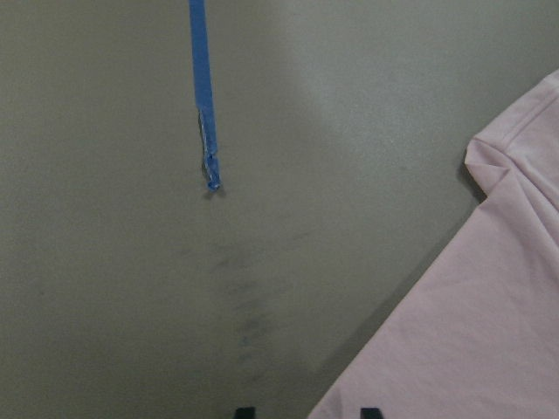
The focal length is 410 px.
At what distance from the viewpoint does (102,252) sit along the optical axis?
0.197 meters

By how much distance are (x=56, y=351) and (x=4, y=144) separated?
4.63 inches

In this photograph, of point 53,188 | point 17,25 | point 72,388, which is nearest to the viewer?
point 72,388

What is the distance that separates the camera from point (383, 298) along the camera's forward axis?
0.642 feet

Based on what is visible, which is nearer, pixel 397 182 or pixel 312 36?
pixel 397 182

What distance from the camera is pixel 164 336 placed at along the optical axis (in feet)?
0.601

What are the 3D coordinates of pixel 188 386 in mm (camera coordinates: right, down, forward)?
(-40, 75, 175)

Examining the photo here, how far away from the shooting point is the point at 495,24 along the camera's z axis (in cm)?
27.6

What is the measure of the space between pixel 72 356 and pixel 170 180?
3.73 inches

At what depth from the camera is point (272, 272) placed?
0.198m

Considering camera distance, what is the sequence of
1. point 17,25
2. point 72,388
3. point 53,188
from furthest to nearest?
point 17,25 > point 53,188 > point 72,388

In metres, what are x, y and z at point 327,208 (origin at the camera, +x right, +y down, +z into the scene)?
(0.025, -0.002, 0.213)

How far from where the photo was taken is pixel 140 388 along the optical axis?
0.174m

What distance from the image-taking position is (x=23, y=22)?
0.255 meters

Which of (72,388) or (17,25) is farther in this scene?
(17,25)

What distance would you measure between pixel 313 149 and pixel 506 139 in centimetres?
11.1

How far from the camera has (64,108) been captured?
23.0cm

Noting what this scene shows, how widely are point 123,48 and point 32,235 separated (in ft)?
0.413

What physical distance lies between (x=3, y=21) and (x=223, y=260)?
214mm

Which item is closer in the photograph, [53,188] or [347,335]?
[347,335]

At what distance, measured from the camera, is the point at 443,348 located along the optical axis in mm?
186

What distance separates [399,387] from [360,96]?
6.33 inches

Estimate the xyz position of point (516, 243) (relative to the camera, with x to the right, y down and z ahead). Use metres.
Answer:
(0.122, 0.017, 0.209)
